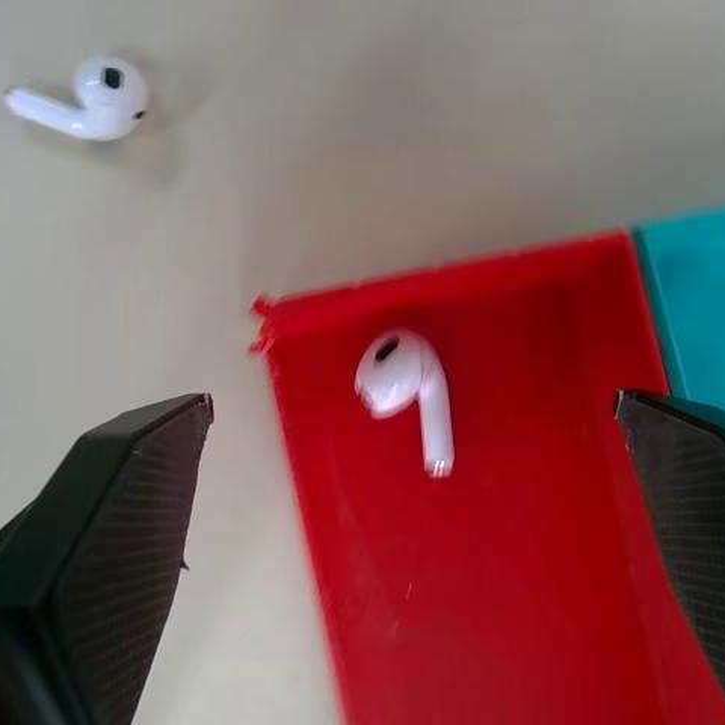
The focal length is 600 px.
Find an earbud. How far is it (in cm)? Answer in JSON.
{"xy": [405, 387], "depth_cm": 14.5}
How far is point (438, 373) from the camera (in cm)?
15.1
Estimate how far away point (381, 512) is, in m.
0.158
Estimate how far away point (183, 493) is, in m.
0.089
